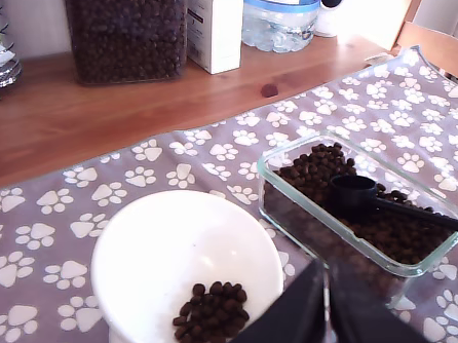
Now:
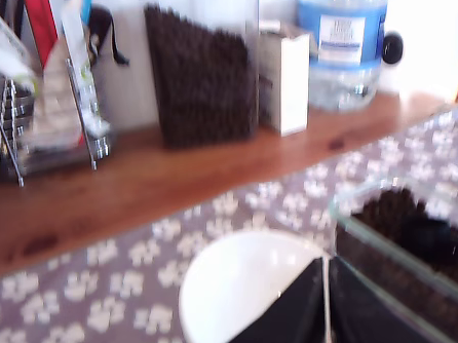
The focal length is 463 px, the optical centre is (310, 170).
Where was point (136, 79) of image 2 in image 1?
[44, 2]
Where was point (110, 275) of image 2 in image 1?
[16, 225]
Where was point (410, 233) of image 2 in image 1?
[337, 192]
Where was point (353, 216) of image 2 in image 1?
[283, 172]
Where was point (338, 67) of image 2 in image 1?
[275, 7]
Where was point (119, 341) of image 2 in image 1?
[27, 297]
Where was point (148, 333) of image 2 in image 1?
[60, 287]
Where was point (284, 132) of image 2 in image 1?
[215, 73]
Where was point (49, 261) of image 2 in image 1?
out of view
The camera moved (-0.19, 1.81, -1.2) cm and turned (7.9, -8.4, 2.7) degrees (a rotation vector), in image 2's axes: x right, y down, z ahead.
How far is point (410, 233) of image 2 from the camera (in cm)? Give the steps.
In image 1: (337, 192)
Lens distortion: small
With the camera's turn undone = (337, 192) rotated by (-7.9, 8.4, -2.7) degrees = (410, 255)
Disparity in y = 255 - 233 = 22 px
Pixels from centre = 255 - 170 = 85 px
Depth = (focal length * move down - pixels from centre * move ahead) / disparity = (463 * 1.81 - 85 * (-1.2)) / 22 = (838.03 - (-102)) / 22 = 940.03 / 22 = 42.7 cm
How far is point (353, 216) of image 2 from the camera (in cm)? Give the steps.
In image 1: (283, 172)
Lens distortion: small
With the camera's turn undone = (283, 172) rotated by (-7.9, 8.4, -2.7) degrees = (353, 236)
Disparity in y = 236 - 216 = 20 px
Pixels from centre = 236 - 170 = 66 px
Depth = (focal length * move down - pixels from centre * move ahead) / disparity = (463 * 1.81 - 66 * (-1.2)) / 20 = (838.03 - (-79.2)) / 20 = 917.23 / 20 = 45.9 cm
